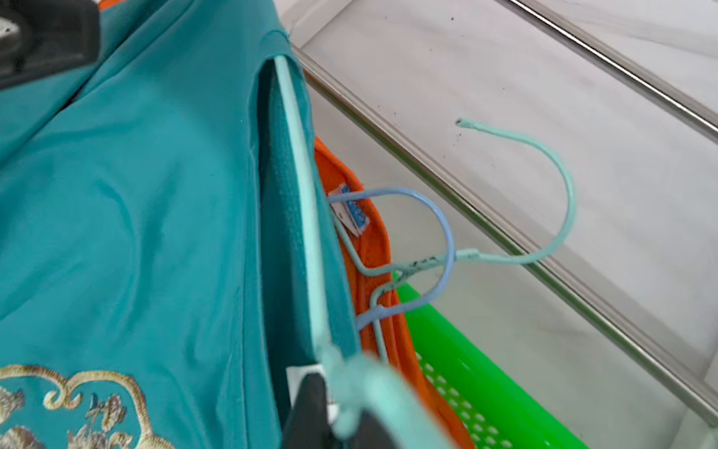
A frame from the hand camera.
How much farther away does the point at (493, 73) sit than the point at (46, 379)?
about 6.7 inches
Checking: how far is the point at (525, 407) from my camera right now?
about 9.4 inches
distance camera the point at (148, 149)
about 8.8 inches
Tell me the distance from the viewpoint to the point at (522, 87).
about 15.5 inches
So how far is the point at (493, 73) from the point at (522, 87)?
about 1.0 inches
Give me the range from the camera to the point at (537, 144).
about 14.8 inches
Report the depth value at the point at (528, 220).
about 14.3 inches
